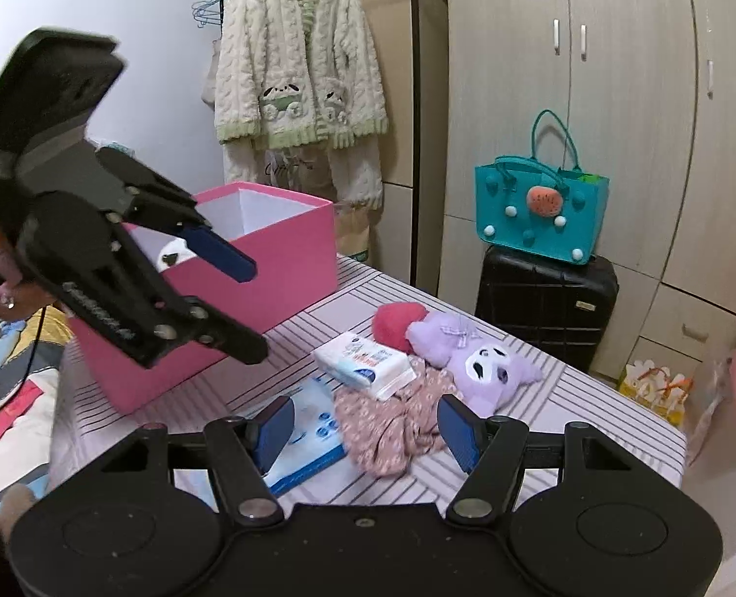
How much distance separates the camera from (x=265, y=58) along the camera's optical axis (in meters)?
0.83

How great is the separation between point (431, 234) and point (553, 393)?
1.15 meters

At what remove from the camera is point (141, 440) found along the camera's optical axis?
7.2 cm

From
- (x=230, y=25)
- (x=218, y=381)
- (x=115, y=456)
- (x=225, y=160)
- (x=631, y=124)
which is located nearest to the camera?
(x=115, y=456)

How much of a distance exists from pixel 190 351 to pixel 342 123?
3.243 ft

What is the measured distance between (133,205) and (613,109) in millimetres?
997

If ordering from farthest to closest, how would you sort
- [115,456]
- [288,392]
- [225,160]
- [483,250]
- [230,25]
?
[483,250], [225,160], [230,25], [288,392], [115,456]

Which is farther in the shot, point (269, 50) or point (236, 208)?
point (269, 50)

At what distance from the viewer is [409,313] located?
0.33m

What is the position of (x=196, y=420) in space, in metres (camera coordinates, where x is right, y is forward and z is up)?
(-0.142, 0.264, -0.099)

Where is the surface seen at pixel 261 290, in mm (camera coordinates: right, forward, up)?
(-104, 343, 8)

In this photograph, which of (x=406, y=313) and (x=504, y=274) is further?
(x=504, y=274)

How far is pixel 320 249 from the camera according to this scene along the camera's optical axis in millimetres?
389

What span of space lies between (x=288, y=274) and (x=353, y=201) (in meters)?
1.01

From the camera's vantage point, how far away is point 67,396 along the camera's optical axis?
0.27 m

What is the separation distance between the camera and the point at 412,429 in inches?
8.98

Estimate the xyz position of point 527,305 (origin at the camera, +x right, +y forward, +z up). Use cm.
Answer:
(39.0, 83.2, -1.3)

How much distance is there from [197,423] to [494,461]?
262 millimetres

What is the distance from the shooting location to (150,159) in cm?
123.5

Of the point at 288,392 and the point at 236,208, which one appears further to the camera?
the point at 236,208

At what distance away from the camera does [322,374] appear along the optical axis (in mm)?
315

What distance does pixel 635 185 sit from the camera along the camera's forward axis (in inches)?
28.33

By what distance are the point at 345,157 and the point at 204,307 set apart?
119.9cm
